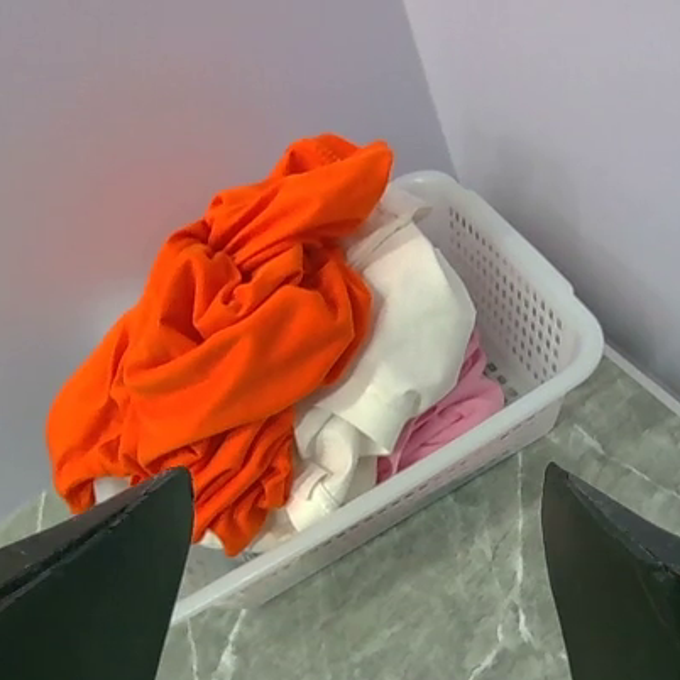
If the gripper is at the image centre, which way, right or left, must it move in the image to reach the basket seen at (x=540, y=337)?
right
To tow the basket seen at (x=540, y=337) toward the nearer side edge of the picture, do you pull it right?
yes
